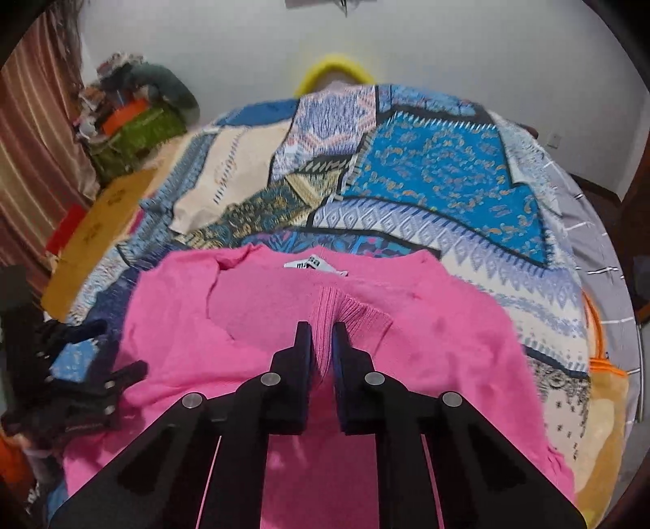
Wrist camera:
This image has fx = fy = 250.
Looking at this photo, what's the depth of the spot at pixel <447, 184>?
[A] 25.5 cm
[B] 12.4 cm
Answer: [A] 25.5 cm
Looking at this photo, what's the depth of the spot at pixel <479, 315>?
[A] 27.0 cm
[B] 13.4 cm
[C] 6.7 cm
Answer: [B] 13.4 cm
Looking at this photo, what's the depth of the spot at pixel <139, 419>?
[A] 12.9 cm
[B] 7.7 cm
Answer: [A] 12.9 cm
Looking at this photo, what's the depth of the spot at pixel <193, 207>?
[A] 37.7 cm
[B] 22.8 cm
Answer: [A] 37.7 cm
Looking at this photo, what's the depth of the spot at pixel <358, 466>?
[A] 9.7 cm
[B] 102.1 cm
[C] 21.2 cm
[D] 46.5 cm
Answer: [A] 9.7 cm
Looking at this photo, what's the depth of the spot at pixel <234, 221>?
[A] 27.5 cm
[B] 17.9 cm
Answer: [A] 27.5 cm
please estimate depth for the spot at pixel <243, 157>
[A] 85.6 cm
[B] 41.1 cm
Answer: [B] 41.1 cm
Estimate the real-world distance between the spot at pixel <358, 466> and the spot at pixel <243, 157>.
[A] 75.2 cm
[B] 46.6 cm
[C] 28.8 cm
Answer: [B] 46.6 cm
